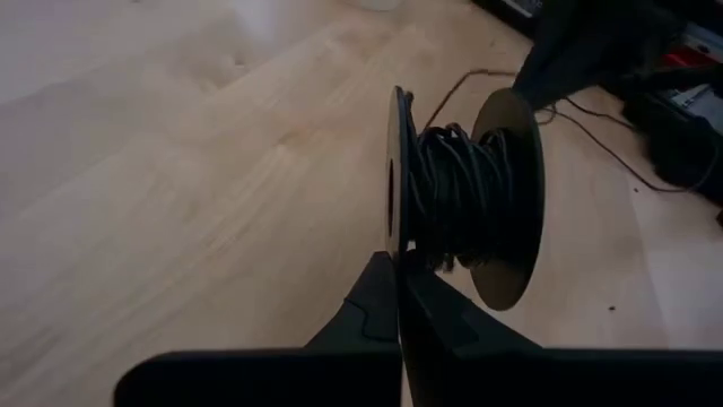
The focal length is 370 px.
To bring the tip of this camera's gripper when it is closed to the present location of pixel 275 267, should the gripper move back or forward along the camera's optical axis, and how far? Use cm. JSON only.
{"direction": "forward", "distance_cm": 4.1}

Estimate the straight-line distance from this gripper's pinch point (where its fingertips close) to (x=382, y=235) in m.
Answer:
0.075

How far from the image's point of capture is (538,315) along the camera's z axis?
0.195m

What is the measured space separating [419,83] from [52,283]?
10.39 inches

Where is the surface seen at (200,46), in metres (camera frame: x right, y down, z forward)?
(-0.096, -0.094, 0.213)

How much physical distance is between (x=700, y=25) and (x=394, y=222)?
0.183 metres

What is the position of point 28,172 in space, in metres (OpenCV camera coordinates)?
(-0.123, -0.013, 0.133)

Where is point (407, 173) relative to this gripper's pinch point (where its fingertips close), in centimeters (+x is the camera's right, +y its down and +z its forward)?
(0.1, -2.8, -1.2)

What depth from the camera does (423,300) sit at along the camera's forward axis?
76 mm

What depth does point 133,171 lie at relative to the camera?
150mm

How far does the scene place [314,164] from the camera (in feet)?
0.638

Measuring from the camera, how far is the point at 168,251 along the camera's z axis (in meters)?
0.136

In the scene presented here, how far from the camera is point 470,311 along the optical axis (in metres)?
0.070

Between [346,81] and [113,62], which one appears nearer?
[113,62]

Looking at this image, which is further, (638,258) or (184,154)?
(638,258)

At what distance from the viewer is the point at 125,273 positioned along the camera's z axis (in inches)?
4.97

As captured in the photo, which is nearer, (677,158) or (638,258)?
(638,258)

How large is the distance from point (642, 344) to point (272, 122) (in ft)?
0.827

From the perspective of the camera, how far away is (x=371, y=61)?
285 mm

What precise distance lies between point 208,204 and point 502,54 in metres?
0.387

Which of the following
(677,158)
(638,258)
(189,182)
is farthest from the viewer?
(677,158)

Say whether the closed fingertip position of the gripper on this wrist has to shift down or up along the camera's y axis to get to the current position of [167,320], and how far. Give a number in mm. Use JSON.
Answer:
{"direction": "down", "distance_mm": 19}

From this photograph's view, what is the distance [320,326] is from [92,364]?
0.240 ft

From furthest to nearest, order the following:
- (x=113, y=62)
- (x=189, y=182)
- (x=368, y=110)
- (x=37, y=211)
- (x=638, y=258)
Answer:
1. (x=638, y=258)
2. (x=368, y=110)
3. (x=113, y=62)
4. (x=189, y=182)
5. (x=37, y=211)

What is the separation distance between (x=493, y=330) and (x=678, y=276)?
1.025 feet

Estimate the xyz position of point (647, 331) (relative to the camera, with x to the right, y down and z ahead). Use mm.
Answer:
(176, 78, 225)

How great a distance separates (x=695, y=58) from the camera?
0.621 feet
